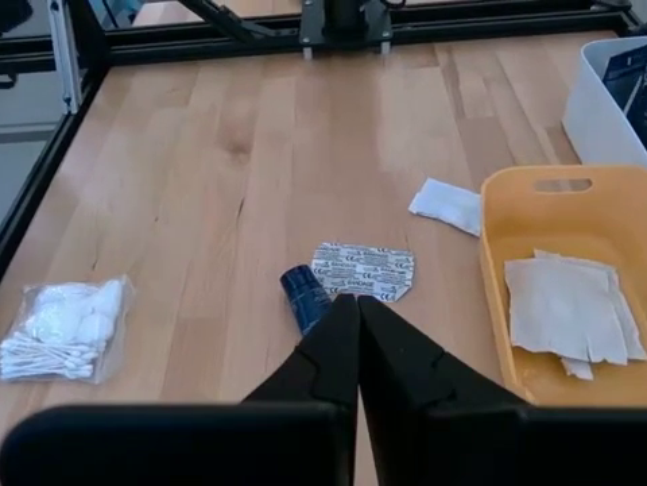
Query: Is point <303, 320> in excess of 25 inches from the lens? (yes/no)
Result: no
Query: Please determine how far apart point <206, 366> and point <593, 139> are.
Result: 412 millimetres
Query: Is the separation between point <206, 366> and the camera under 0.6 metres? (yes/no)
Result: yes
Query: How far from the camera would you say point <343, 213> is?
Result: 436 millimetres
